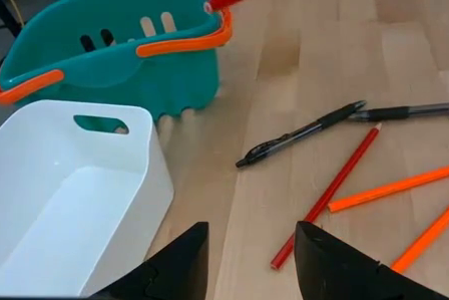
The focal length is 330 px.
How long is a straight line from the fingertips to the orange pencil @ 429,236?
The gap is 18.0 centimeters.
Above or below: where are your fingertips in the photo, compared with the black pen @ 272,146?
In the photo, the fingertips are below the black pen @ 272,146.
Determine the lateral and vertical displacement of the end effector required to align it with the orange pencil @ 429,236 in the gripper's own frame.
Move the gripper 13.4 centimeters right and 6.0 centimeters down.
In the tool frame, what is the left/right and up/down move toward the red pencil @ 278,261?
To center the red pencil @ 278,261 on the tool axis, the gripper moves 2.8 centimeters right and 8.1 centimeters down.
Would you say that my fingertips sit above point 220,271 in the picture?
Yes.
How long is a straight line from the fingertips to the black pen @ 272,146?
The gap is 20.1 centimeters.
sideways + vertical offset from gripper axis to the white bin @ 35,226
The in-plane displacement from the gripper axis to the white bin @ 35,226 amounts to 18.4 centimeters left and 8.5 centimeters down.
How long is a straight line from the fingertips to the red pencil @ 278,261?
The gap is 13.6 centimeters.
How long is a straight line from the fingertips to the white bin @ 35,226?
The gap is 26.2 centimeters.
